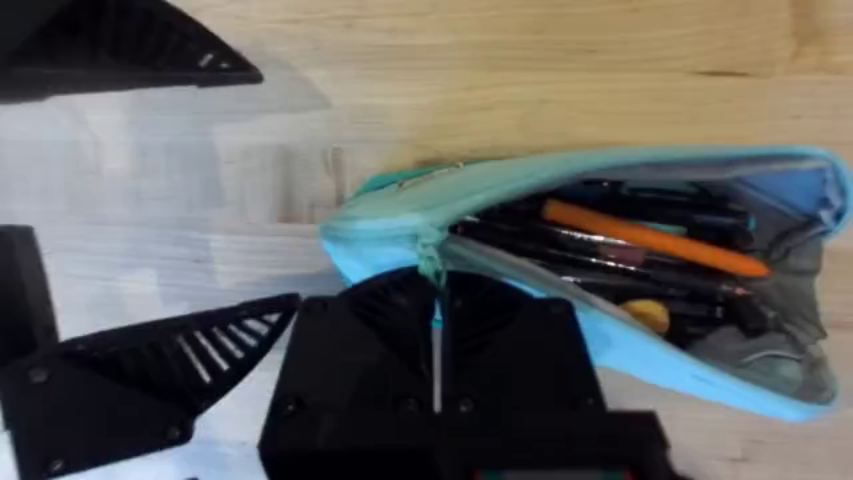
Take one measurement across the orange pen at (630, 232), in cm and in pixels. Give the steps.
Actual size ≈ 11.2 cm
Opposite edges: (545, 207), (768, 273)
Size in pixels = √((768 − 545)² + (273 − 207)²) = 233 px
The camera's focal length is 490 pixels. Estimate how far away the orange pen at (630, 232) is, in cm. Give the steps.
Distance = focal length × actual size ÷ size in pixels = 490 × 11.2 ÷ 233 = 23.6 cm
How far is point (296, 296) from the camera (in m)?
0.213
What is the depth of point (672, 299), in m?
0.240
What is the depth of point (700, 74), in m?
0.265
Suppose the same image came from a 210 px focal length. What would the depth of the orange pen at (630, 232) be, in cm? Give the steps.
Distance = focal length × actual size ÷ size in pixels = 210 × 11.2 ÷ 233 = 10.1 cm
